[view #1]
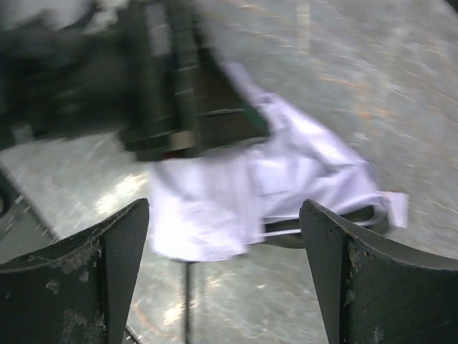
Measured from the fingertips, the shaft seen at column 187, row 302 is 15.7 centimeters away.
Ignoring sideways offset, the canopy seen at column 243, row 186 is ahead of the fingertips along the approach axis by 3.8 centimeters.
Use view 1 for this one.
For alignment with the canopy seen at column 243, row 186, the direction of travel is right.
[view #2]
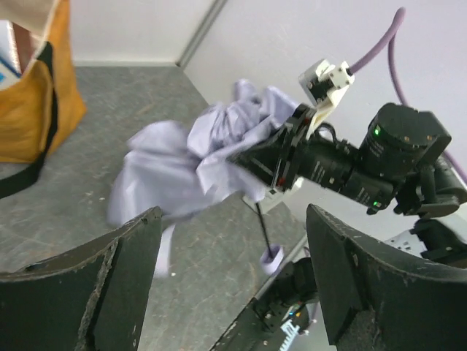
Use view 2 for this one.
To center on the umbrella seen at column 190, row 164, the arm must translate left.
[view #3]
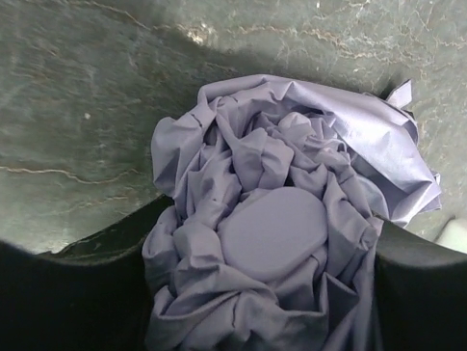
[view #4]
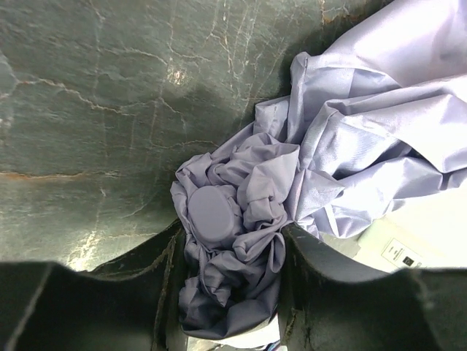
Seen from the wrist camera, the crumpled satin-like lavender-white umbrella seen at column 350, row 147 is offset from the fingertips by 5.5 centimeters right.
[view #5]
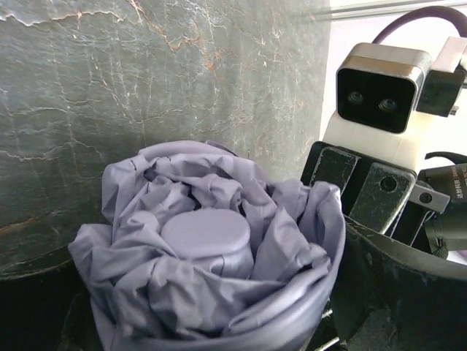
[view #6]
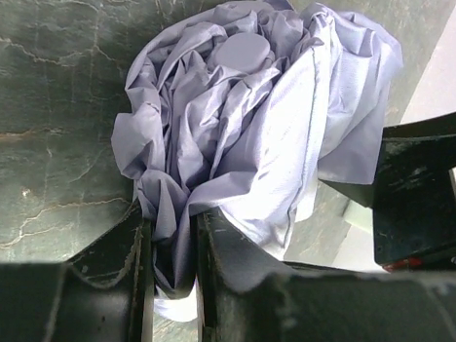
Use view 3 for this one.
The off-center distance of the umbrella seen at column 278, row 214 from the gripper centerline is 0.6 centimeters right.
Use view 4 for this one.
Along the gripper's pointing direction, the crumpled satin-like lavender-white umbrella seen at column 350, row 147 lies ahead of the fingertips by 1.5 centimeters.
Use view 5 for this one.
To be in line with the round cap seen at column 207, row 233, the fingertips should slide 0.8 centimeters left.
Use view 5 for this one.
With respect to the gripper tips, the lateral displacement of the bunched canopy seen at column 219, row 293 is 0.3 centimeters left.
